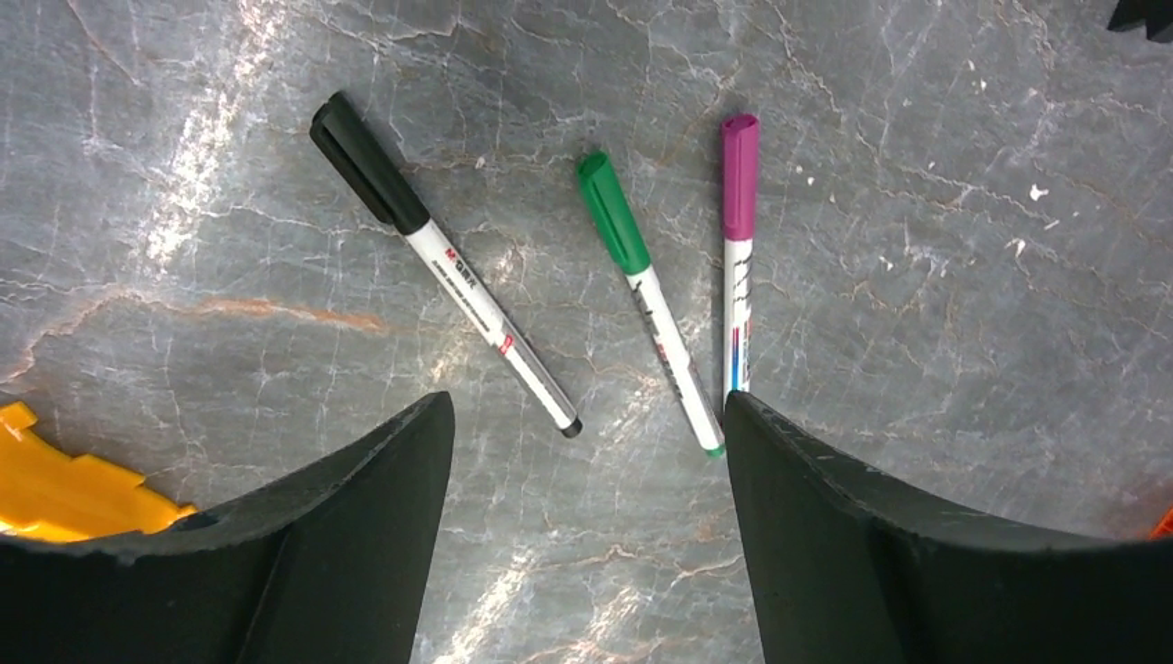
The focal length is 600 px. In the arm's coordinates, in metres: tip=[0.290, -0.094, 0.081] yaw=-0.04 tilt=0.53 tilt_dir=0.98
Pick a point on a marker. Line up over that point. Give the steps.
Marker: at (343, 139)
Spot straight below the gripper: (528, 305)
Error right in the picture: about -0.051 m
Error up in the picture: about 0.060 m
Picture right, in the arm's axes = (cos(yaw), sin(yaw)) = (cos(-0.04), sin(-0.04)) = (0.999, -0.040)
Picture up, in the arm's axes = (-sin(yaw), cos(yaw)) = (0.040, 0.999)
Move = error right * picture right + error up * picture up = -0.051 * (0.999, -0.040) + 0.060 * (0.040, 0.999) = (-0.049, 0.062) m
New position = tip + move = (0.290, -0.094) + (-0.049, 0.062) = (0.241, -0.032) m
Length of the move = sqrt((-0.049)^2 + 0.062^2) = 0.079 m
Lined up to begin with (within 0.02 m)? 0.079 >= 0.02, so no
